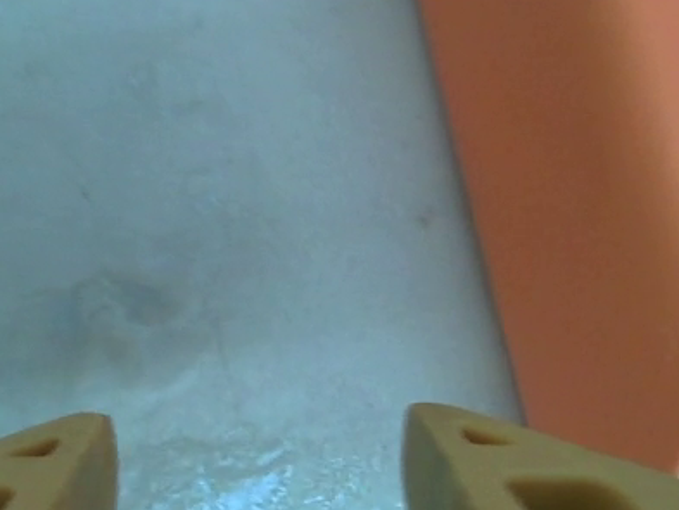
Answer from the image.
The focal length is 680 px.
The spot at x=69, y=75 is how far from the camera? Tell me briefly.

From the viewpoint of this photo, the spot at x=69, y=75 is 0.157 meters away.

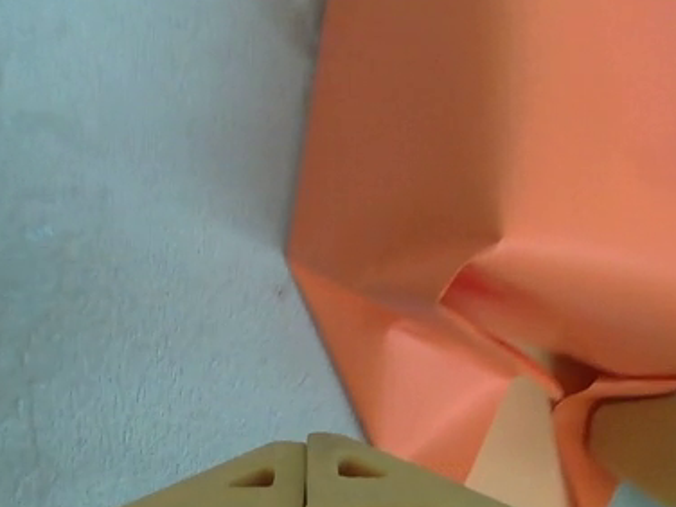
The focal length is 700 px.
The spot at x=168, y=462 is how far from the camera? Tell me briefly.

From the viewpoint of this photo, the spot at x=168, y=462 is 0.148 meters away.

